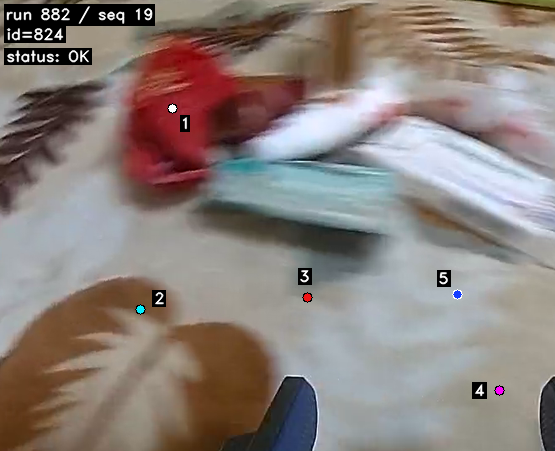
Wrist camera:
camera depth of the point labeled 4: 17.4 centimetres.
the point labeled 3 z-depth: 21.1 centimetres.
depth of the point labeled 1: 24.2 centimetres.
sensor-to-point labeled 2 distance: 20.6 centimetres.
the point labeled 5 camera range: 21.0 centimetres.
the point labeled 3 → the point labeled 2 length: 7.0 centimetres.
